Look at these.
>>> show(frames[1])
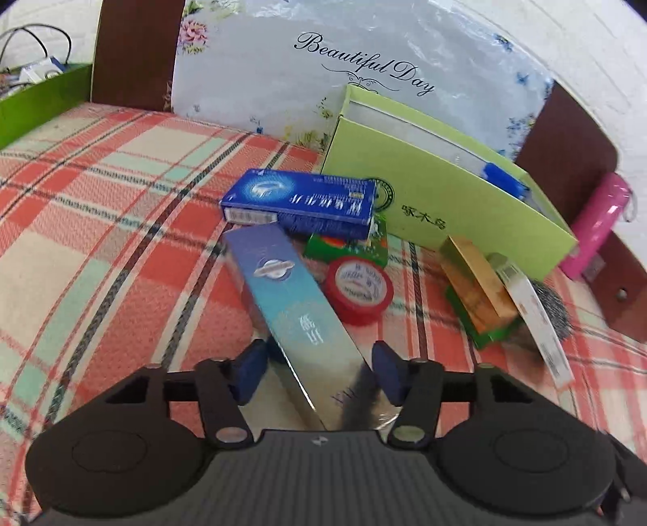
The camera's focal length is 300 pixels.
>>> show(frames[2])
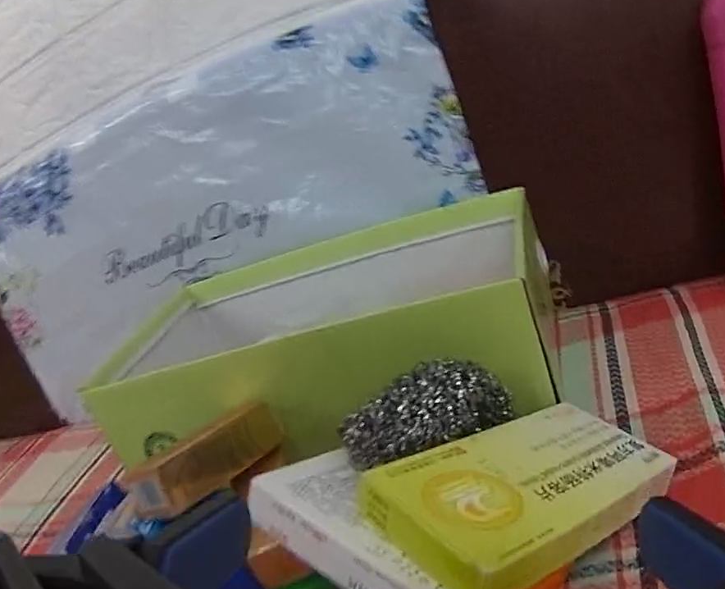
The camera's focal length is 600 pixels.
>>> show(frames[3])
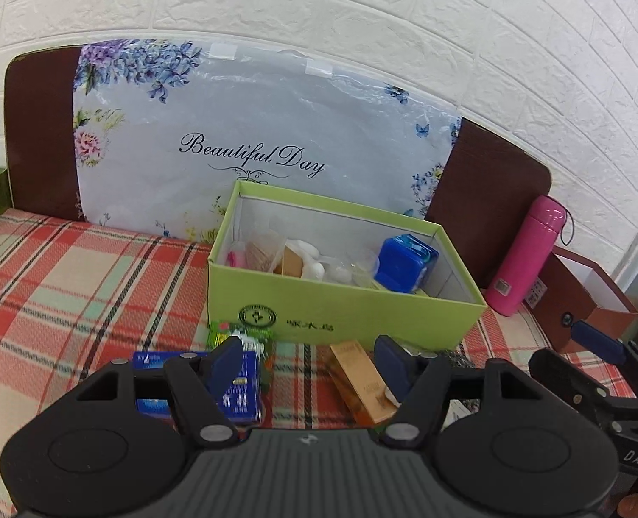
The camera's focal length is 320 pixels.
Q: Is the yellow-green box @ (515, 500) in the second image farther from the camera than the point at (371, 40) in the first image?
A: no
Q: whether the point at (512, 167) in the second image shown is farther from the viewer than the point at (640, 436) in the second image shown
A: yes
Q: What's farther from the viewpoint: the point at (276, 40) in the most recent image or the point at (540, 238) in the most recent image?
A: the point at (540, 238) in the most recent image
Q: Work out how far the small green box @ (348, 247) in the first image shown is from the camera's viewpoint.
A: 211 mm
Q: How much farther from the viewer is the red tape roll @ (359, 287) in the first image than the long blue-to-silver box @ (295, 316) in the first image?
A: 41 mm
